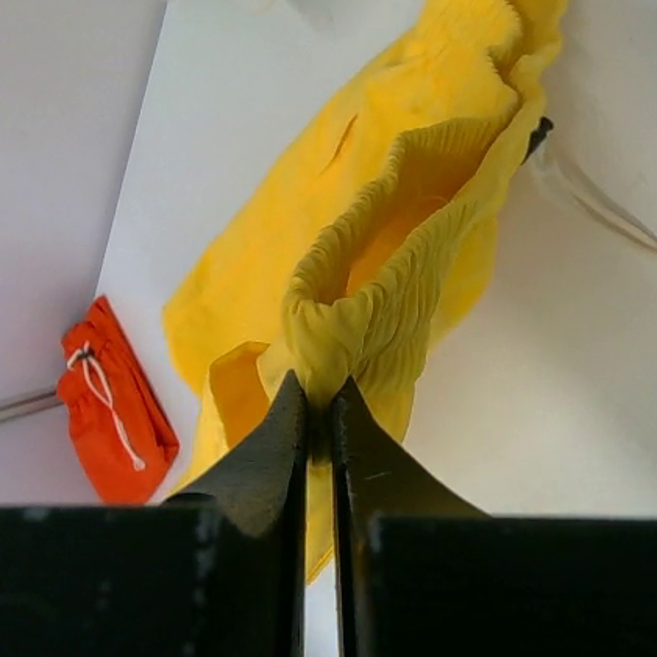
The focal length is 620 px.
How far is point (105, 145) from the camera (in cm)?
67.9
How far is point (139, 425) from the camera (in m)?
0.844
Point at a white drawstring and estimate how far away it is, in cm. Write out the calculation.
Position in the image: (83, 353)
Edges: (75, 350), (139, 470)
Span in the image = √((139 - 75)² + (470 - 350)²) = 136 px
True span ≈ 20.0 cm
Distance = focal length × true span / span in the image = 620 × 20.0 / 136 = 91.2 cm
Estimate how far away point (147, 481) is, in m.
0.855
